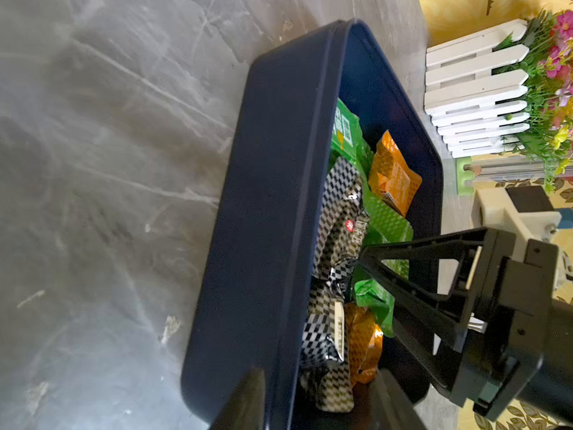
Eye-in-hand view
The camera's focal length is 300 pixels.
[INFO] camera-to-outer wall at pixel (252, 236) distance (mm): 129
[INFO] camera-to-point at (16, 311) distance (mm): 97
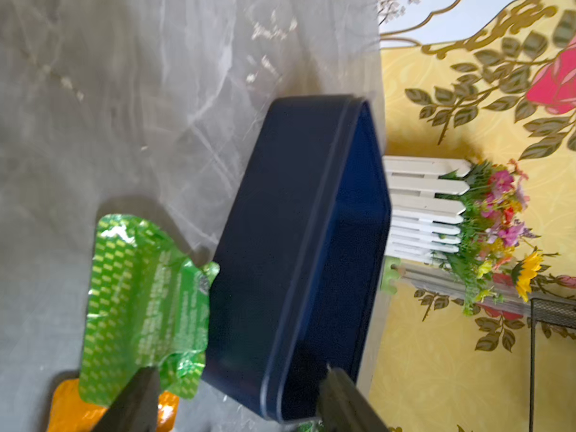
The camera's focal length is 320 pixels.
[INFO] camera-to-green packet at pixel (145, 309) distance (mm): 117
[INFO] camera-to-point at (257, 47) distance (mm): 197
